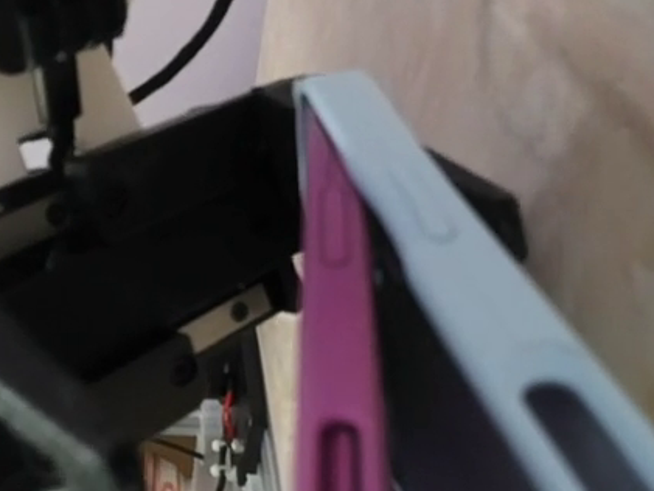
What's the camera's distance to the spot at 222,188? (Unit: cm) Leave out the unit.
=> 19.7
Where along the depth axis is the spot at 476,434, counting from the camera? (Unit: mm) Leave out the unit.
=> 70
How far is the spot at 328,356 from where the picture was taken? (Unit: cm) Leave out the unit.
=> 7.2
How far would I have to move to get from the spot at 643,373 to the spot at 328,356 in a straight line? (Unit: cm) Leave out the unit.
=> 8.0
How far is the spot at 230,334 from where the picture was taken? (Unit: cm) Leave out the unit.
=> 21.2
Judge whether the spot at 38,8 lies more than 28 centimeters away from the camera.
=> no
